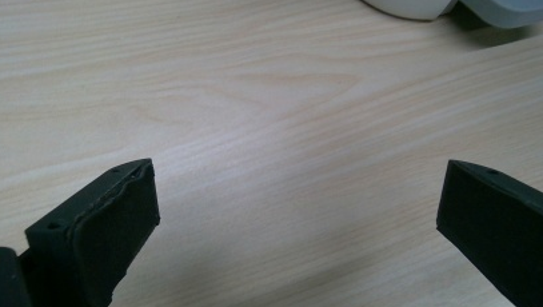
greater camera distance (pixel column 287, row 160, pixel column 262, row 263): pixel column 287, row 160
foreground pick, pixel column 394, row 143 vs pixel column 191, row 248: pixel column 191, row 248
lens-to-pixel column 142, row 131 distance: 146 mm
